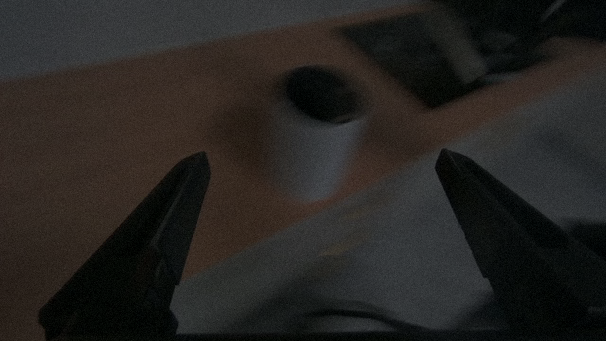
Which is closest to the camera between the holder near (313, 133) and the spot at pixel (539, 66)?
the holder near (313, 133)
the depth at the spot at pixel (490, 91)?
~37.2 inches
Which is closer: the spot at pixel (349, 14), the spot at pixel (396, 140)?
the spot at pixel (396, 140)
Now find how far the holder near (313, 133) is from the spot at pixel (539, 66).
~45.0 inches
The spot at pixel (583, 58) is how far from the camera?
~47.0 inches
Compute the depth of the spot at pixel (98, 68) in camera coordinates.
~26.8 inches
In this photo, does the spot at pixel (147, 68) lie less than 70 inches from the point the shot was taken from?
yes
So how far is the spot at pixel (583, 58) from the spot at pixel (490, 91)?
~24.6 inches
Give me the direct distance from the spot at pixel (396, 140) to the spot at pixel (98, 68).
~27.5 inches
